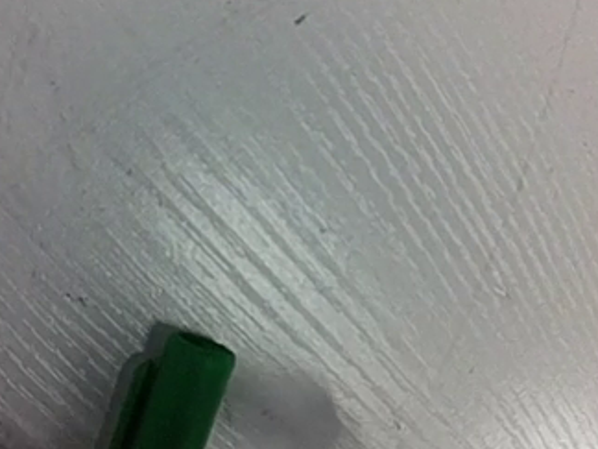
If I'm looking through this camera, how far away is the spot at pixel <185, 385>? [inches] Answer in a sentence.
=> The spot at pixel <185, 385> has a depth from the camera of 3.8 inches.
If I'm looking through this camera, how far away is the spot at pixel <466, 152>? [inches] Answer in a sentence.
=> The spot at pixel <466, 152> has a depth from the camera of 4.6 inches.
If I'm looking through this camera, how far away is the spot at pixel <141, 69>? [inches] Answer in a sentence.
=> The spot at pixel <141, 69> has a depth from the camera of 3.6 inches.
